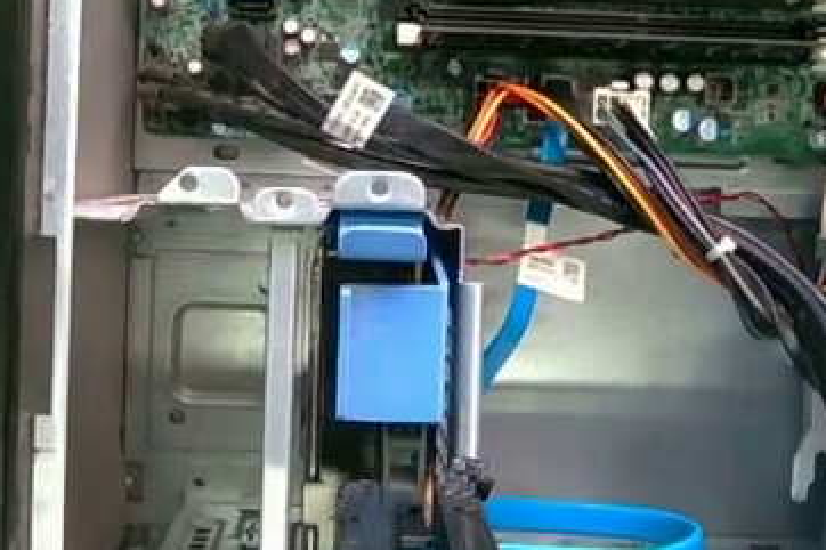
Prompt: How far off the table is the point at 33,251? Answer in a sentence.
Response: Its height is 0.169 metres.

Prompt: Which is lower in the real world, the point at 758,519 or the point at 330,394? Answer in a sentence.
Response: The point at 758,519 is lower.

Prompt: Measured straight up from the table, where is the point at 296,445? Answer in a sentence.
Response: It's 0.152 metres up.

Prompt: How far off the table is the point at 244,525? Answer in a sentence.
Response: Its height is 0.020 metres.

